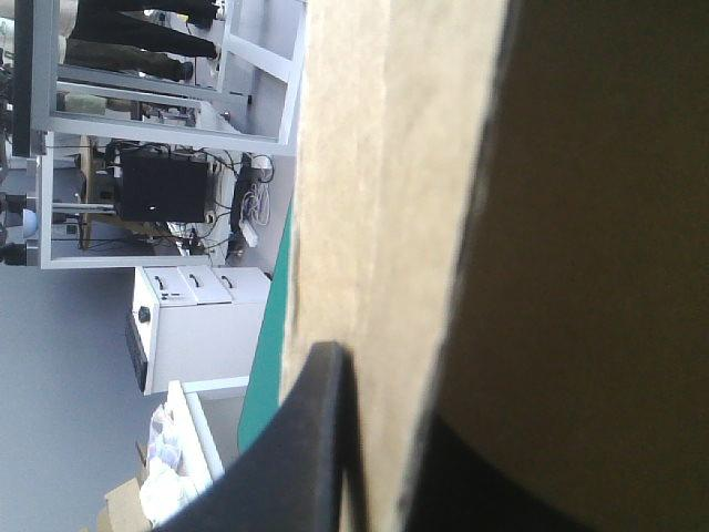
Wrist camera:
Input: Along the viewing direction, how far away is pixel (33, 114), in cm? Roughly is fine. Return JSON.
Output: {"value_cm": 138}
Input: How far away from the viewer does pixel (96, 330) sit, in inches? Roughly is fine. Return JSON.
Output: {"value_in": 114}
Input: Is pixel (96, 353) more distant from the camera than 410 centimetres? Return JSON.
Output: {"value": false}
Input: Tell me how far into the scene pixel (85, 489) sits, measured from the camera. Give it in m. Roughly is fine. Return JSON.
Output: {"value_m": 2.06}
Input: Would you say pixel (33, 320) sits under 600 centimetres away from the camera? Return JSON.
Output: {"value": true}
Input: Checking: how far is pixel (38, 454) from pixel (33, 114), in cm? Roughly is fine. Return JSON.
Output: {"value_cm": 144}
